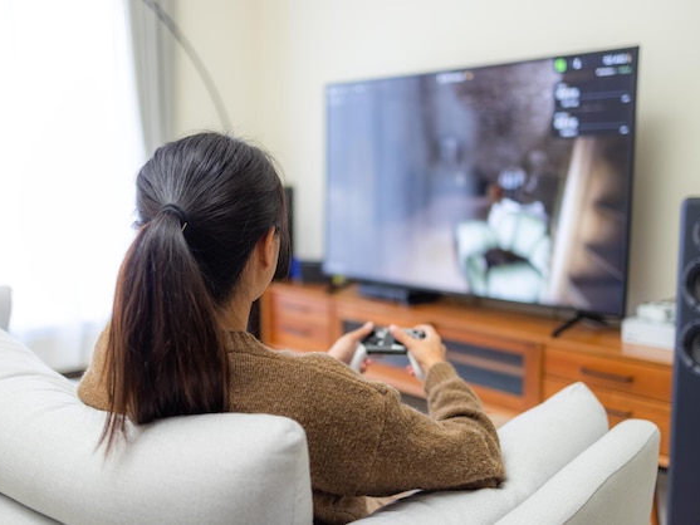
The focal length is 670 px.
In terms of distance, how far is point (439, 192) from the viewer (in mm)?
2879

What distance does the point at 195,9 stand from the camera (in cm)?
362

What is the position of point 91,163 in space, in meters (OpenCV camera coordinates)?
(-1.23, -0.47, 3.18)

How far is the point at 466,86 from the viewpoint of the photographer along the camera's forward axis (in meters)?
2.74

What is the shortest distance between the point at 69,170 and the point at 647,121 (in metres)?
2.48

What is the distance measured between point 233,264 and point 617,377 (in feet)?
5.72

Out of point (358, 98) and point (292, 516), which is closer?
point (292, 516)

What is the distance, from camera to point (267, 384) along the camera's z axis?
0.87m

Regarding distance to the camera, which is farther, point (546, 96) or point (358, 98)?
point (358, 98)

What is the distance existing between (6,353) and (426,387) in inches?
28.8

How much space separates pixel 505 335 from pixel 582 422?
133 cm

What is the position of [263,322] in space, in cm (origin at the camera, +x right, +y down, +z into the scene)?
(-45, 31, 351)

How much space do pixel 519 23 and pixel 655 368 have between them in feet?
4.89

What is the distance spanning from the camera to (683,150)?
2442 mm

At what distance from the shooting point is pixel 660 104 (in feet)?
8.14

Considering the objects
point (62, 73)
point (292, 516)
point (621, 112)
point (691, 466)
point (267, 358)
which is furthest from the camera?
point (62, 73)

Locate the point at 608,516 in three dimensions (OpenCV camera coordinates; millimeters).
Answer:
(386, 379, 1014)

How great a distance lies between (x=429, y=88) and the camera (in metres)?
2.86

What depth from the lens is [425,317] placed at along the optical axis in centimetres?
282

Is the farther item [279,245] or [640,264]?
[640,264]

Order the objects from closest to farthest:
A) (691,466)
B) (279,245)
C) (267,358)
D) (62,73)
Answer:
(267,358)
(279,245)
(691,466)
(62,73)

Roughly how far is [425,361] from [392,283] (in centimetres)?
174

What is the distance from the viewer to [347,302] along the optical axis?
3114 mm
